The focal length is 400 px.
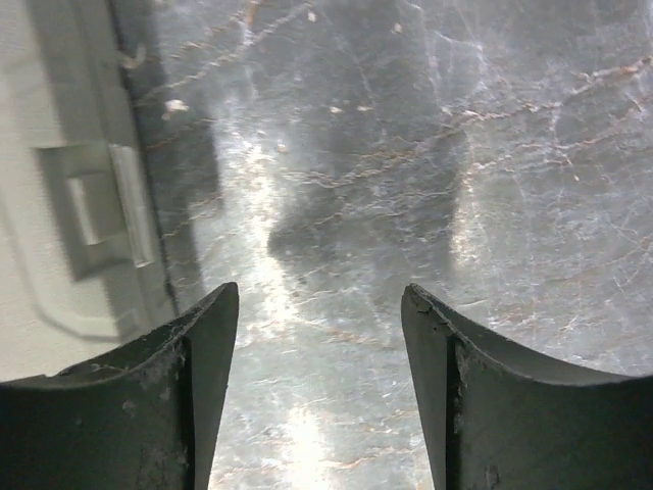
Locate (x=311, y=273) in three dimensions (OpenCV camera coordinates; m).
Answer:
(-0.006, 0.012, 0.175)

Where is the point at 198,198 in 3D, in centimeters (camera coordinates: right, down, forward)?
(-5.4, -2.1, 17.1)

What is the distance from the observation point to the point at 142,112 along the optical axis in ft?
0.53

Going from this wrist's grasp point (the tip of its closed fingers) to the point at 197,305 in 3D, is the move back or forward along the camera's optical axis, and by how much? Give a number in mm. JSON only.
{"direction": "back", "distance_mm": 29}

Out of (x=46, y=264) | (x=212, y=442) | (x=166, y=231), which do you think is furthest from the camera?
(x=166, y=231)

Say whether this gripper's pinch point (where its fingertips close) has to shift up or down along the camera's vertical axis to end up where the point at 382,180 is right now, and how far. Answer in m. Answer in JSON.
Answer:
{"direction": "up", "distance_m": 0.044}

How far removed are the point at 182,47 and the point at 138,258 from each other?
0.08 metres

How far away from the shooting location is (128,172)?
15.0 centimetres

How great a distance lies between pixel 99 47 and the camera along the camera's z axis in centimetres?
14.0

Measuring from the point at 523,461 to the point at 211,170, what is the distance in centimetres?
14.5

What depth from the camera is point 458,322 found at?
10.5 centimetres

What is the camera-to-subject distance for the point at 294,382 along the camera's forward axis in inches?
7.71

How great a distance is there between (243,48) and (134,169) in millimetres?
62

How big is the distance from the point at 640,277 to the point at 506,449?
12.9cm

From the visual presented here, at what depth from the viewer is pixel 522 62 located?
0.450 ft

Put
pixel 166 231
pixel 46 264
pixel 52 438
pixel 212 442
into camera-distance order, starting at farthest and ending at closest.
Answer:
1. pixel 166 231
2. pixel 46 264
3. pixel 212 442
4. pixel 52 438

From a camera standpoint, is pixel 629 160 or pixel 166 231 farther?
pixel 166 231

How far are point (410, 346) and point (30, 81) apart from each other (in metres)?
0.14

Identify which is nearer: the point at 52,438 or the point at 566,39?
the point at 52,438

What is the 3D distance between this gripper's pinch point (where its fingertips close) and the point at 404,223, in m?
0.05

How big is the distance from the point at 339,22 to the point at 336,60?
1.2cm

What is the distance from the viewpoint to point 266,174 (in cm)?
16.3

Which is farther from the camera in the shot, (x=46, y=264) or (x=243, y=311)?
(x=243, y=311)

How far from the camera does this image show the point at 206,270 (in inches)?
7.17

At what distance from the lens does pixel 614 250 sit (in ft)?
0.50

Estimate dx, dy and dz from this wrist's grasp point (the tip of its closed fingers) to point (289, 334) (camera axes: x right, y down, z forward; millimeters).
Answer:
(-14, 23, 38)

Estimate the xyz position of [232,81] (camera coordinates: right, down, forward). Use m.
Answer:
(-0.036, -0.064, 0.153)
